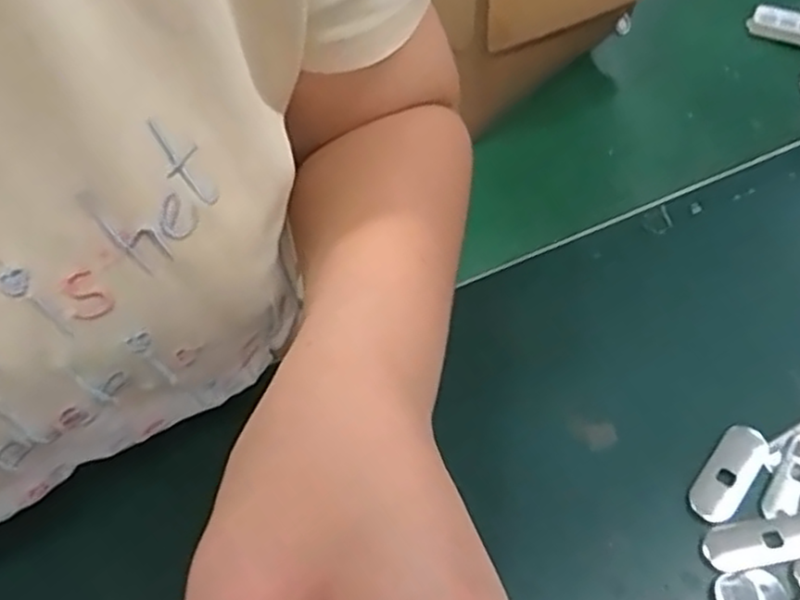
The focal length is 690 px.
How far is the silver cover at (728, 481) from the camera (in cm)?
30.6
